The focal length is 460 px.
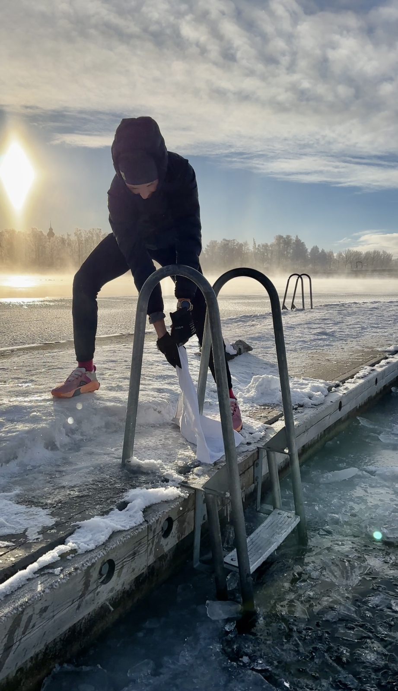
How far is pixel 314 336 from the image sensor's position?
24.5 feet

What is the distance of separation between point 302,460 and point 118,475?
71.9 inches

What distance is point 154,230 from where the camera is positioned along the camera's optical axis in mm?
2920

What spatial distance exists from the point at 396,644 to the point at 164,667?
3.07 feet

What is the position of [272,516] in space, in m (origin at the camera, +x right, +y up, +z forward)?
(0.38, -0.89, 2.38)

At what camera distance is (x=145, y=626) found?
76.3 inches

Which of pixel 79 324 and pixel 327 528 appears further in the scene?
pixel 79 324

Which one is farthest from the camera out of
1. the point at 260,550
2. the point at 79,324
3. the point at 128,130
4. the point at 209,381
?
the point at 209,381

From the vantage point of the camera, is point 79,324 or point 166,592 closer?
point 166,592

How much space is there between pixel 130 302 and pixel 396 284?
25.6 meters

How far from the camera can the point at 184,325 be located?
7.58ft

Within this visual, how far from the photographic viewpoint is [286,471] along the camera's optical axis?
3.44m

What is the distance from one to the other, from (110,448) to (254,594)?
3.49 feet

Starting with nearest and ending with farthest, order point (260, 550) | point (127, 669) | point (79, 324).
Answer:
point (127, 669) < point (260, 550) < point (79, 324)

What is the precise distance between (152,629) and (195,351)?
3.90m

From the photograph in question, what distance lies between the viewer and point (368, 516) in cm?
279

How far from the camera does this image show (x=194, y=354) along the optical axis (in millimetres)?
5352

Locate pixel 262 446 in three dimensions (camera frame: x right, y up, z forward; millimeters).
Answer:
(351, -562, 2557)

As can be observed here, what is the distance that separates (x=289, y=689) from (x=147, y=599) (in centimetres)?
70

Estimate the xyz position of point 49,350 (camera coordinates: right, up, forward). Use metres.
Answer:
(-1.80, -0.05, 5.52)

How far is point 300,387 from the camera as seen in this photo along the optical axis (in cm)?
403

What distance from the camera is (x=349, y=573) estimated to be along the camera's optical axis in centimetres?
227

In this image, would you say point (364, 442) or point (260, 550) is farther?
point (364, 442)
